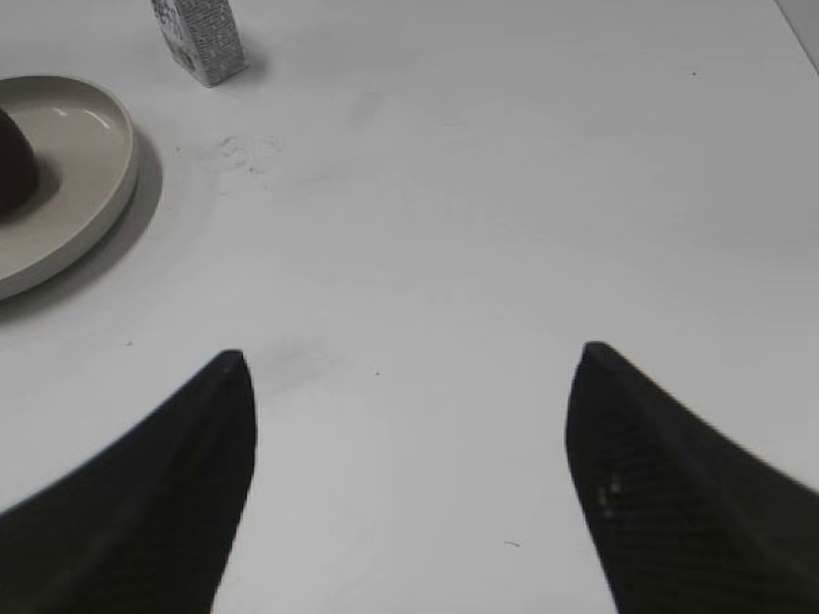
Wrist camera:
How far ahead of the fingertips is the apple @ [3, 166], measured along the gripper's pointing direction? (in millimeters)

346

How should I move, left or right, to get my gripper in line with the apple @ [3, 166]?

left

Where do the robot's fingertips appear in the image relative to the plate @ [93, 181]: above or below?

below

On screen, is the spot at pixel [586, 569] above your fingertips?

no

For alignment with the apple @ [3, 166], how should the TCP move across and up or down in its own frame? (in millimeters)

left: 269 / down: 54

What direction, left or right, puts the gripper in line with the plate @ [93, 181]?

left

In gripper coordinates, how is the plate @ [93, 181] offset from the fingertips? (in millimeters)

left: 228 / down: 76 / forward: 380

